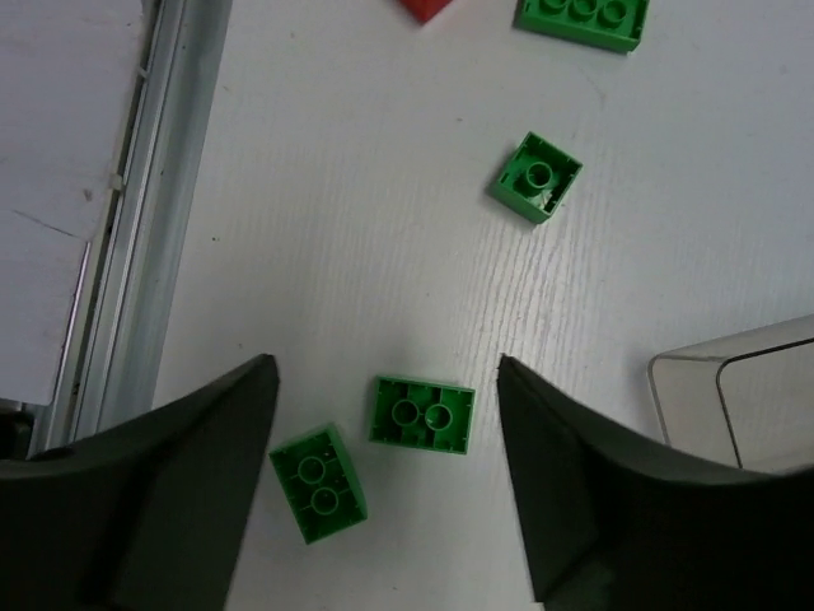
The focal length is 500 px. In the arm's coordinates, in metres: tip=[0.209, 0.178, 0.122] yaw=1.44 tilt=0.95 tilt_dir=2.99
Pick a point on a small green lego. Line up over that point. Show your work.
Small green lego: pixel (532, 183)
Going straight down, the gripper lands at: (387, 356)
Error right in the picture ≈ 0.070 m
Error up in the picture ≈ 0.086 m
Picture right, in the arm's axes = (cos(yaw), sin(yaw)) = (cos(1.44), sin(1.44)) = (0.130, 0.991)
Picture up, in the arm's axes = (-sin(yaw), cos(yaw)) = (-0.991, 0.130)
Move = error right * picture right + error up * picture up = 0.070 * (0.130, 0.991) + 0.086 * (-0.991, 0.130) = (-0.076, 0.081) m
Goal = tip + move = (0.209, 0.178) + (-0.076, 0.081) = (0.133, 0.259) m
Length of the move = sqrt((-0.076)^2 + 0.081^2) = 0.111 m
Already lined up (within 0.02 m)? 0.111 >= 0.02, so no
